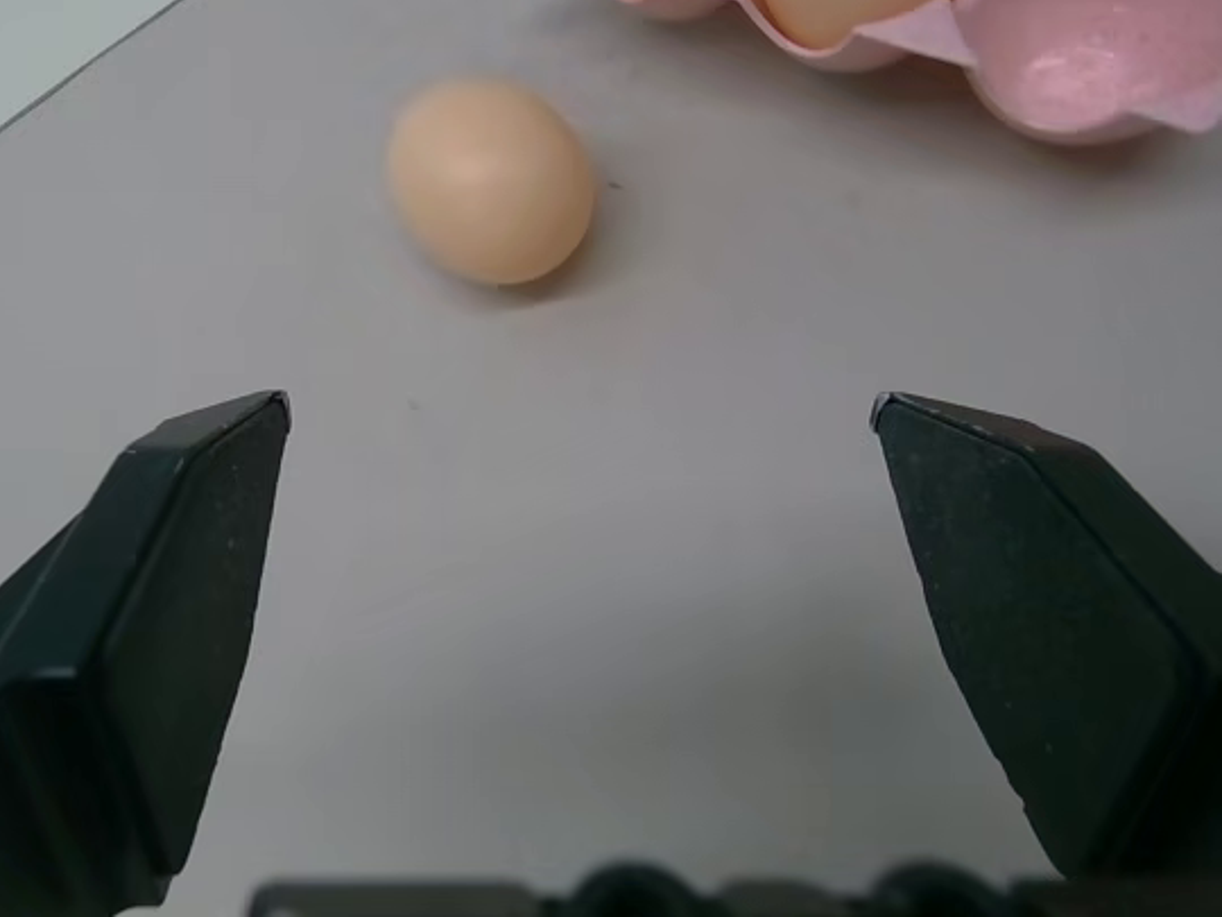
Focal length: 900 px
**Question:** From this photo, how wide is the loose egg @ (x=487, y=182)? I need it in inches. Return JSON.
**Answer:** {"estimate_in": 1.8}

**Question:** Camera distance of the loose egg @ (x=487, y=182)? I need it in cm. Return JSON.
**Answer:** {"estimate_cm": 16.7}

